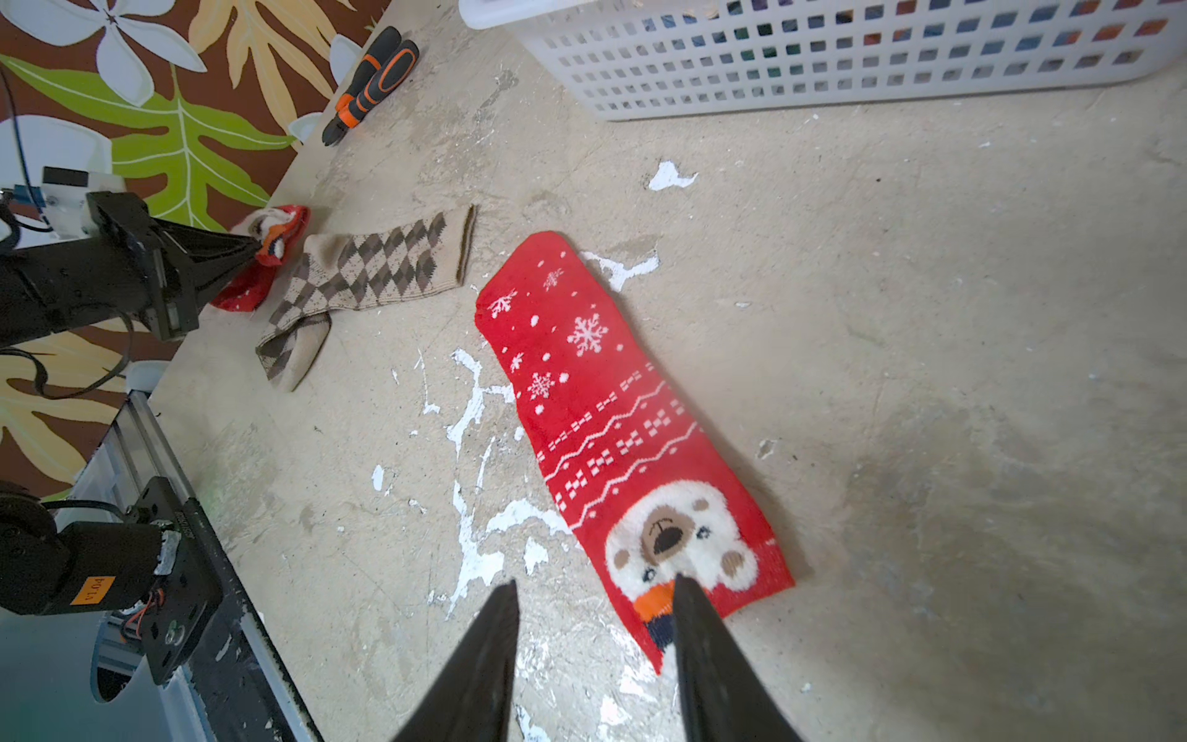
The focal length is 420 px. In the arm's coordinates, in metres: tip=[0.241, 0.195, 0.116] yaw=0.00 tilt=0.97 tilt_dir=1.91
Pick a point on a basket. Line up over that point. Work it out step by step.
Basket: pixel (665, 57)
Where the gripper would land: (698, 592)
Gap right in the picture ~ 0.020 m (measured in the arm's xy plane; from this camera angle, the point appears left of the landing spot)
Gap up in the picture ~ 0.239 m
Picture right, in the arm's axes = (cos(yaw), sin(yaw)) = (cos(0.00), sin(0.00)) = (1.000, 0.000)
Picture up, in the arm's axes = (-sin(yaw), cos(yaw)) = (0.000, 1.000)
Move = gap right * picture right + gap up * picture up = 0.020 * (1.000, 0.000) + 0.239 * (0.000, 1.000) = (0.020, 0.239) m
Target = tip + move = (0.241, 0.195) + (0.020, 0.239) = (0.261, 0.434) m
Length of the move = sqrt(0.020**2 + 0.239**2) = 0.240 m
Lined up before moving (within 0.02 m)? 0.240 >= 0.02, so no
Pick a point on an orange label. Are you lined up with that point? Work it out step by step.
Orange label: pixel (96, 585)
Where the gripper would land: (698, 592)
Gap right in the picture ~ -0.442 m
Gap up in the picture ~ -0.006 m
Picture right, in the arm's axes = (cos(yaw), sin(yaw)) = (cos(0.00), sin(0.00)) = (1.000, 0.000)
Picture up, in the arm's axes = (-sin(yaw), cos(yaw)) = (0.000, 1.000)
Move = gap right * picture right + gap up * picture up = -0.442 * (1.000, 0.000) + (-0.006) * (0.000, 1.000) = (-0.442, -0.006) m
Target = tip + move = (0.241, 0.195) + (-0.442, -0.006) = (-0.201, 0.189) m
Length of the move = sqrt((-0.442)**2 + (-0.006)**2) = 0.442 m
Lined up (within 0.02 m)? 0.442 >= 0.02, so no
